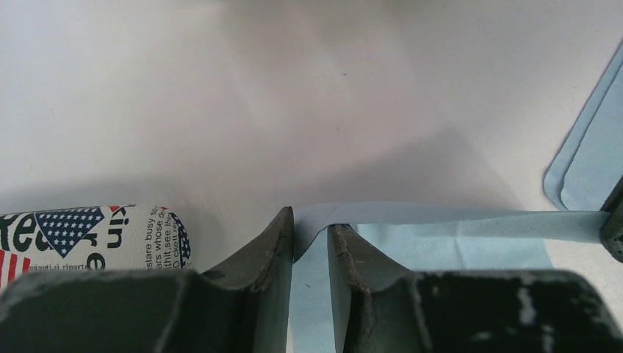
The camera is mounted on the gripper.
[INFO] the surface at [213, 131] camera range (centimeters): 19.3
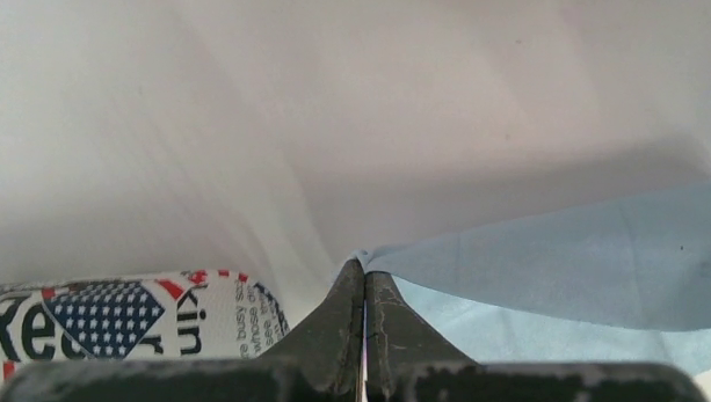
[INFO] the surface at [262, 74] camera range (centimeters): 18.5
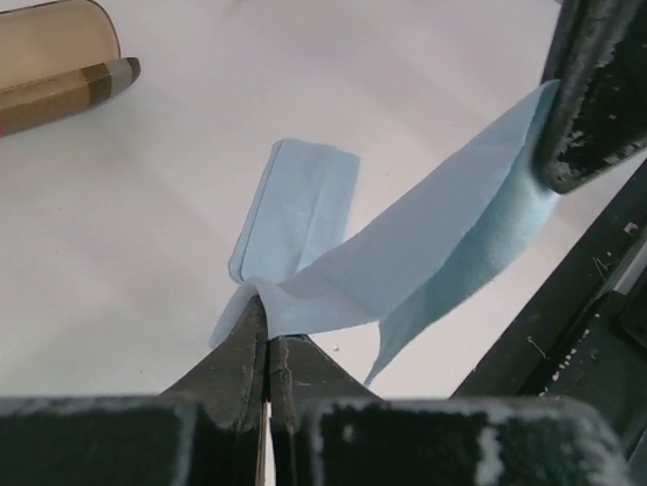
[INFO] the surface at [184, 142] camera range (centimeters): 37.1
